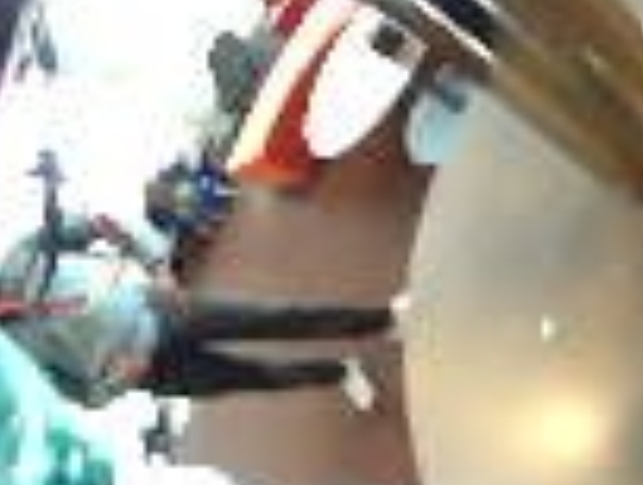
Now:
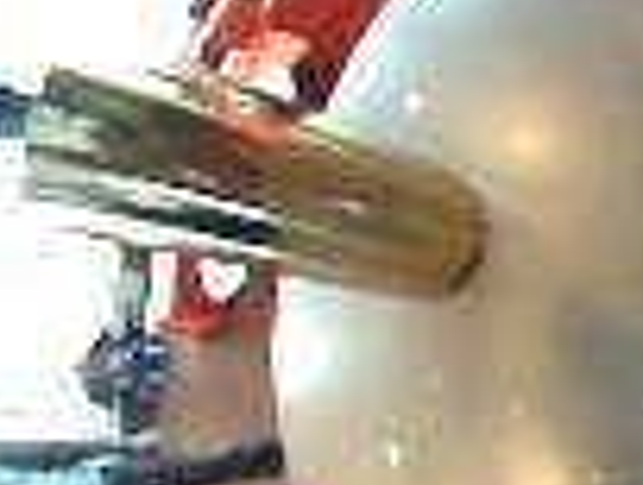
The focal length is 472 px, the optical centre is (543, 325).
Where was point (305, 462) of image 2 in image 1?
[435, 317]
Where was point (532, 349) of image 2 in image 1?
out of view
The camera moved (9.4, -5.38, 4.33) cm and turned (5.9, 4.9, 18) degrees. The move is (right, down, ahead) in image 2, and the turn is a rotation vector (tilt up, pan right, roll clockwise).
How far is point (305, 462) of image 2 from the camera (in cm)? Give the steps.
In image 1: (435, 317)
Lens distortion: too large to triangulate
Depth by eye ≈ 46.7 cm
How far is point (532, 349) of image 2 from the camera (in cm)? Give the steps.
In image 1: out of view, so can't triangulate
Depth by eye ≈ 30.2 cm
